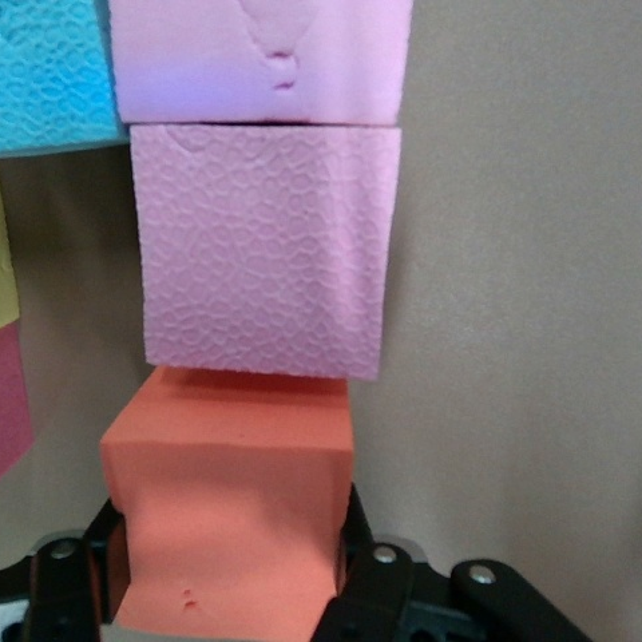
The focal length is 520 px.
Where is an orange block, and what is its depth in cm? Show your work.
Pixel: (229, 464)
Edge pixels: (111, 496), (345, 514)
Size in pixels = √((345 - 111)² + (514 - 496)²) = 235 px
Actual size ≈ 5.9 cm
Depth = focal length × actual size / size in pixels = 520 × 5.9 / 235 = 13.1 cm
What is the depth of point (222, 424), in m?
0.13
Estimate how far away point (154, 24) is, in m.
0.11
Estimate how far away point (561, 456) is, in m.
0.19
